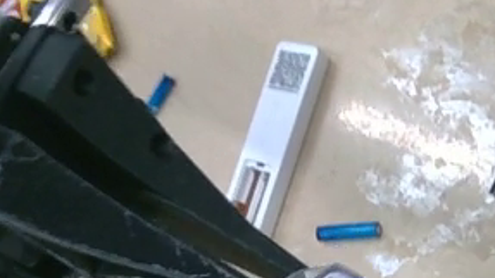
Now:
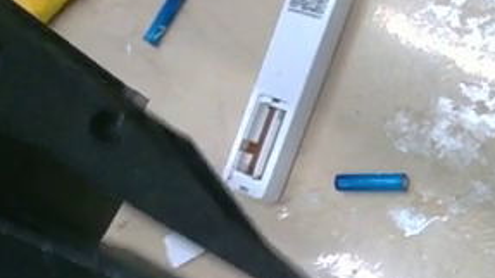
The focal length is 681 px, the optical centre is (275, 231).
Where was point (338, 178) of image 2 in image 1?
[319, 230]
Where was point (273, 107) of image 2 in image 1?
[258, 171]
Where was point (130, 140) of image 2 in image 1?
[177, 158]
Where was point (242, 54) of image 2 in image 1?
[228, 128]
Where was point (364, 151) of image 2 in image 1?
[341, 205]
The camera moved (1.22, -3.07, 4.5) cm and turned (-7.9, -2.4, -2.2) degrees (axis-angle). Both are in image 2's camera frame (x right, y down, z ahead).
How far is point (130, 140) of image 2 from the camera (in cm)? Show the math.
Match in image 1: (177, 158)
Lens distortion: small
Without the rotation = (177, 158) rotated by (7.9, 2.4, 2.2) degrees = (209, 58)
Parallax in y = 58 − 140 = -82 px
Pixels from centre = 58 − 231 = -173 px
Depth = (focal length × move down − pixels from centre × move ahead) ÷ parallax = (681 × (-3.07) − (-173) × 4.5) ÷ (-82) = (-2090.67 − (-778.5)) ÷ (-82) = -1312.17 ÷ (-82) = 16.0 cm
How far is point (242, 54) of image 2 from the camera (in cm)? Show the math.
Match in image 1: (228, 128)
Lens distortion: small
Without the rotation = (228, 128) rotated by (7.9, 2.4, 2.2) degrees = (262, 28)
Parallax in y = 28 − 54 = -26 px
Pixels from centre = 28 − 231 = -203 px
Depth = (focal length × move down − pixels from centre × move ahead) ÷ parallax = (681 × (-3.07) − (-203) × 4.5) ÷ (-26) = (-2090.67 − (-913.5)) ÷ (-26) = -1177.17 ÷ (-26) = 45.3 cm
